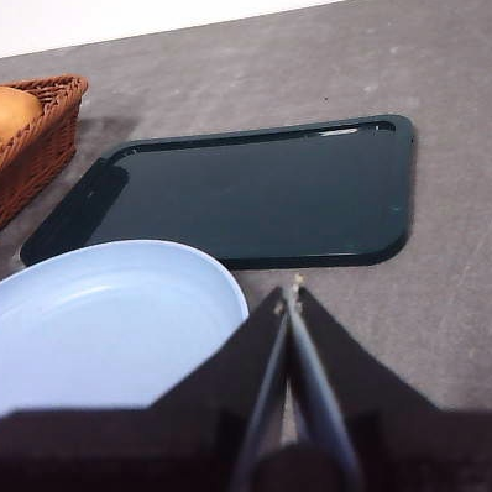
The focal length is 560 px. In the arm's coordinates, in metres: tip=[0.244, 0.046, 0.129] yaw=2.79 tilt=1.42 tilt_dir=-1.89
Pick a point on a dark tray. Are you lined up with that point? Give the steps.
Dark tray: at (256, 197)
Spot straight below the gripper: below the image
Error right in the image ≈ -0.042 m
Error up in the image ≈ 0.235 m
Image right, in the arm's axes = (cos(yaw), sin(yaw)) = (cos(2.79), sin(2.79)) = (-0.939, 0.344)
Image up, in the arm's axes = (-sin(yaw), cos(yaw)) = (-0.344, -0.939)
Move = error right × image right + error up × image up = -0.042 × (-0.939, 0.344) + 0.235 × (-0.344, -0.939) = (-0.041, -0.235) m
New position = tip + move = (0.244, 0.046) + (-0.041, -0.235) = (0.203, -0.189) m
Distance to move = √((-0.041)² + (-0.235)²) = 0.239 m
Lined up (within 0.02 m)? 0.239 ≥ 0.02, so no
